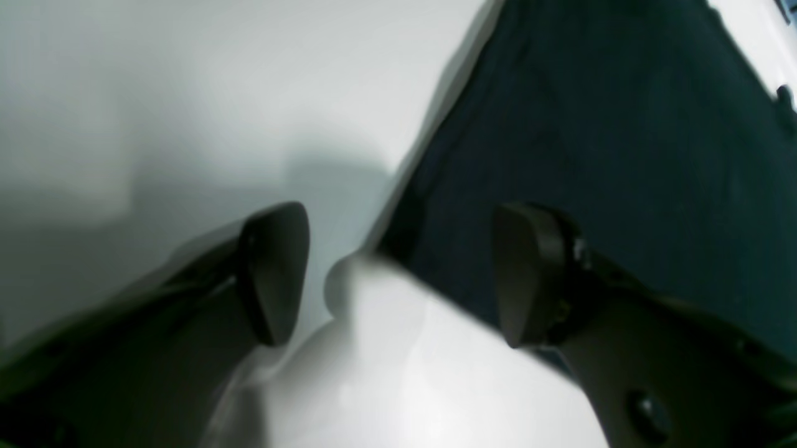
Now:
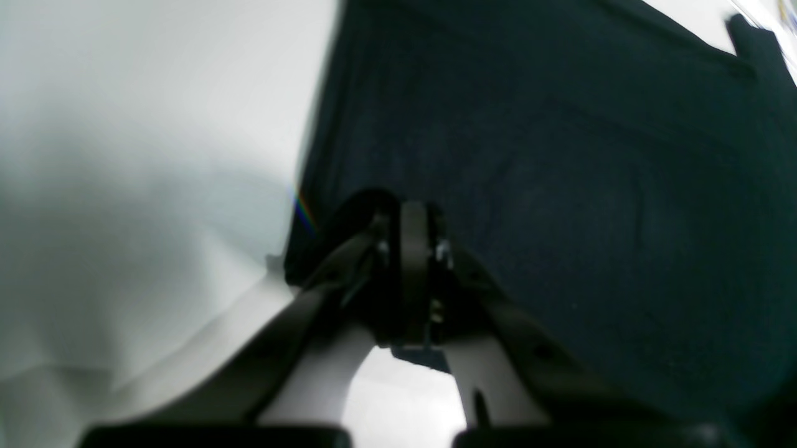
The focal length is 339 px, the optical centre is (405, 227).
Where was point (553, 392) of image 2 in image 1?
on the gripper
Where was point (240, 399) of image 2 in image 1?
on the gripper
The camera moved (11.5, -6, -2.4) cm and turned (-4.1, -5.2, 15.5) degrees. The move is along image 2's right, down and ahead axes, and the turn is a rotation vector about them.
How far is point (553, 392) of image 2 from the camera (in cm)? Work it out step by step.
In image 1: it moves with the camera, so can't triangulate
Depth ≈ 5.3 cm
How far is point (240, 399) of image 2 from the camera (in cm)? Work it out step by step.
In image 1: it moves with the camera, so can't triangulate
Depth ≈ 5.1 cm
